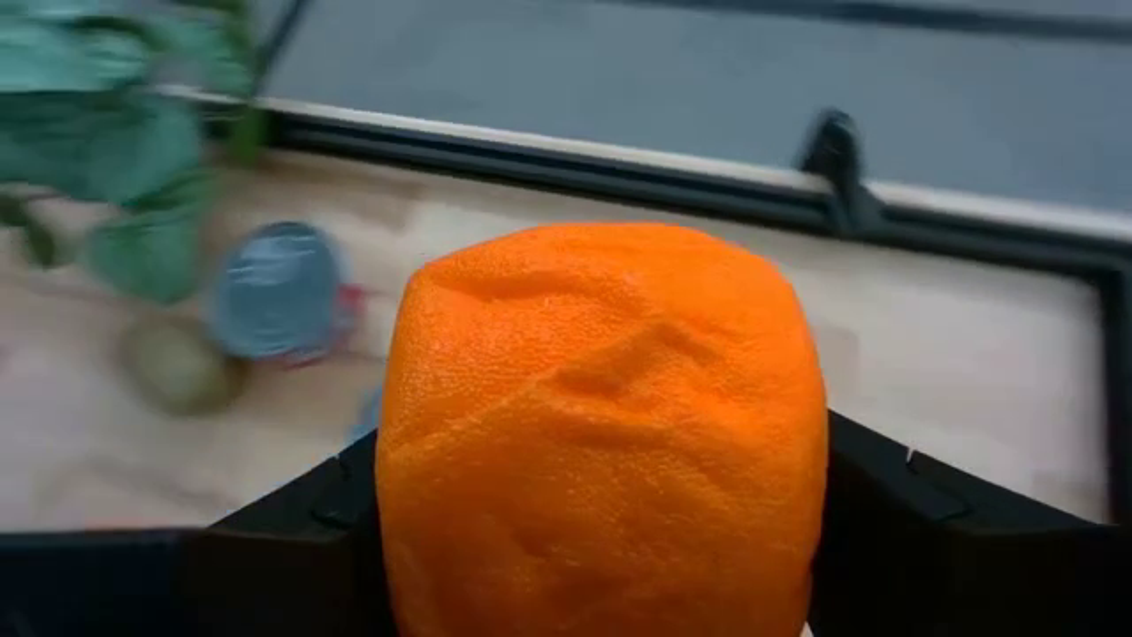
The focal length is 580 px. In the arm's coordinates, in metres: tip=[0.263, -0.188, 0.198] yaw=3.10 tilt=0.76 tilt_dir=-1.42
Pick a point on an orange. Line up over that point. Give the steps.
Orange: at (602, 434)
Going straight down, the gripper lands at: (619, 412)
Error right in the picture ≈ 0.001 m
Error up in the picture ≈ -0.011 m
Picture right, in the arm's axes = (cos(yaw), sin(yaw)) = (cos(3.10), sin(3.10)) = (-0.999, 0.042)
Picture up, in the arm's axes = (-sin(yaw), cos(yaw)) = (-0.042, -0.999)
Move = error right × picture right + error up × picture up = 0.001 × (-0.999, 0.042) + (-0.011) × (-0.042, -0.999) = (-0.001, 0.011) m
New position = tip + move = (0.263, -0.188) + (-0.001, 0.011) = (0.262, -0.177) m
Distance to move = √((-0.001)² + 0.011²) = 0.011 m
Lined up to begin with (within 0.02 m)? 0.011 < 0.02, so yes
